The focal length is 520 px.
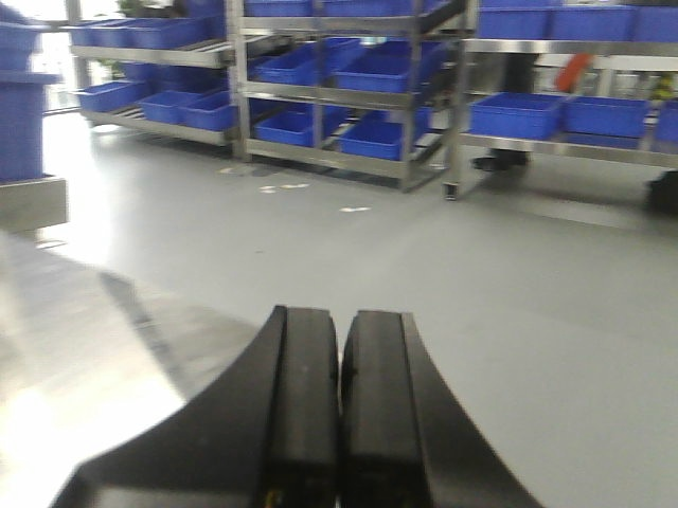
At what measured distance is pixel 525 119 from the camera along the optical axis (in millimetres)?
2556

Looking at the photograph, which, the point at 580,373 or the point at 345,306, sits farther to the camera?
the point at 345,306

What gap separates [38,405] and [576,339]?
1.656 metres

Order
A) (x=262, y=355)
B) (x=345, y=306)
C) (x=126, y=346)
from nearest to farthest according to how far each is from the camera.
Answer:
(x=262, y=355) → (x=126, y=346) → (x=345, y=306)

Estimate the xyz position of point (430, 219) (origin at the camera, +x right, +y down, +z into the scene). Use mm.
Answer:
(513, -64, 2563)

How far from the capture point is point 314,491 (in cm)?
7.6

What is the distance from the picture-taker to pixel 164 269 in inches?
83.14

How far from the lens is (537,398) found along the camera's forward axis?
1.404 meters

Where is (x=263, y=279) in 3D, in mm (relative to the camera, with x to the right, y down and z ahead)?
(-242, 183, 2014)

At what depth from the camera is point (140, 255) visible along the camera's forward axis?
2.230 metres

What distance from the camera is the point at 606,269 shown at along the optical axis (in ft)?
6.799

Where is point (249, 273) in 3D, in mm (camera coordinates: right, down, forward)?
(-302, 162, 2062)

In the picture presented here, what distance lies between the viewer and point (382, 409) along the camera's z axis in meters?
0.086

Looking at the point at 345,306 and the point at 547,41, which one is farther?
the point at 547,41

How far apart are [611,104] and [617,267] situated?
3.604ft

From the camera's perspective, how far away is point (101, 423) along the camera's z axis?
30.9 cm

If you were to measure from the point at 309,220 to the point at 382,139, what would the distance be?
0.925 meters

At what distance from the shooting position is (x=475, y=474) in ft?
0.232

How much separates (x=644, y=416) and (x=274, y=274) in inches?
50.27

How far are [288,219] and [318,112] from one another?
0.812 m

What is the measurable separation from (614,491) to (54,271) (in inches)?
47.77

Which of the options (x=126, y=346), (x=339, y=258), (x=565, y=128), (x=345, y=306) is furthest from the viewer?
(x=565, y=128)

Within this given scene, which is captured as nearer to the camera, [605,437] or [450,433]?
[450,433]
